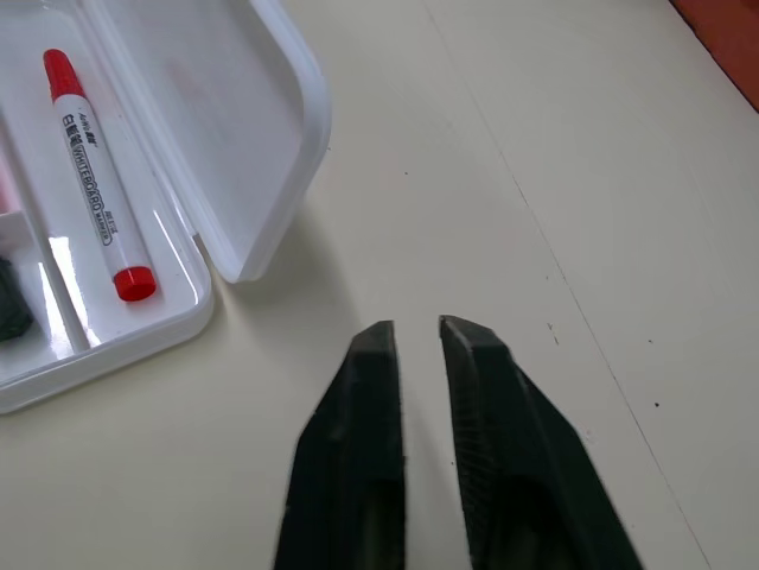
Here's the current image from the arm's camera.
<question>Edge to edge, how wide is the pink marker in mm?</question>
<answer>14 mm</answer>
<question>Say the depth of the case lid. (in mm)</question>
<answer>137 mm</answer>
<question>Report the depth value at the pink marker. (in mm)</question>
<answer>171 mm</answer>
